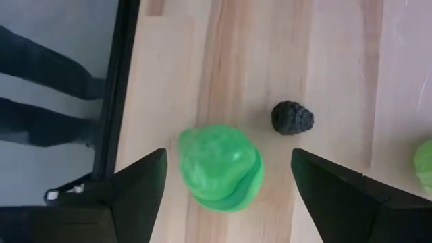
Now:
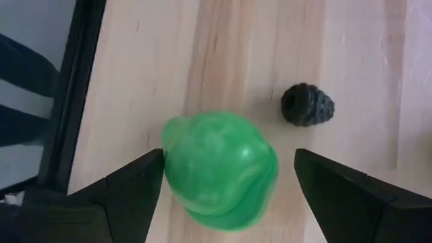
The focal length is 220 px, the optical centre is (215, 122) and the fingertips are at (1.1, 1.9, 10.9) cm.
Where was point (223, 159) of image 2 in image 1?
[220, 161]
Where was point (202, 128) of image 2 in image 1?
[205, 137]
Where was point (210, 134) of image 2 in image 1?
[210, 142]
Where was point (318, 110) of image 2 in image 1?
[297, 123]
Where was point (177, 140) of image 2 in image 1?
[187, 145]
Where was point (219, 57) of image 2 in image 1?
[222, 78]
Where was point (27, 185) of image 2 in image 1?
[85, 179]
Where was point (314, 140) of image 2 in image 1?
[299, 144]
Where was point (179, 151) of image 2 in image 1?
[189, 154]
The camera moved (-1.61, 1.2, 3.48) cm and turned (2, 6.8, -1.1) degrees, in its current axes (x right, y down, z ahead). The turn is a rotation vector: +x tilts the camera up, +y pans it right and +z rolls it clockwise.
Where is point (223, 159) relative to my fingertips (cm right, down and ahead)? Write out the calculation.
Same point in image 1: (220, 161)
Lens distortion: small
With the camera's turn undone = (220, 161) rotated by (-2, -6.8, 1.1) degrees = (193, 169)
Parallax in x = 193 − 223 = -30 px
Pixels from centre = 193 − 215 = -22 px
Depth = (focal length × move right − pixels from centre × move ahead) / parallax = (220 × (-1.61) − (-22) × 3.48) / (-30) = (-354.2 − (-76.56)) / (-30) = -277.64 / (-30) = 9.3 cm
Right of the camera = (x − centre x) × depth / focal length = (223 − 215) × 9.3 / 220 = 0.3 cm
Down from the camera = (y − centre y) × depth / focal length = (159 − 122) × 9.3 / 220 = 1.6 cm
From the fingertips = (right, down, depth) − fingertips = (0.3, 1.6, 9.3) − (1.1, 1.9, 10.9) = (-0.8, -0.3, -1.6) cm
Between the fingers? yes
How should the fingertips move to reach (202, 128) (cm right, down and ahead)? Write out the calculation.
Same point in image 1: (205, 137)
Lens distortion: small
With the camera's turn undone = (205, 137) rotated by (-2, -6.8, 1.1) degrees = (178, 145)
Parallax in x = 178 − 202 = -24 px
Pixels from centre = 178 − 215 = -37 px
Depth = (focal length × move right − pixels from centre × move ahead) / parallax = (220 × (-1.61) − (-37) × 3.48) / (-24) = (-354.2 − (-128.76)) / (-24) = -225.44 / (-24) = 9.4 cm
Right of the camera = (x − centre x) × depth / focal length = (202 − 215) × 9.4 / 220 = -0.6 cm
Down from the camera = (y − centre y) × depth / focal length = (128 − 122) × 9.4 / 220 = 0.3 cm
From the fingertips = (right, down, depth) − fingertips = (-0.6, 0.3, 9.4) − (1.1, 1.9, 10.9) = (-1.7, -1.6, -1.5) cm
Between the fingers? no
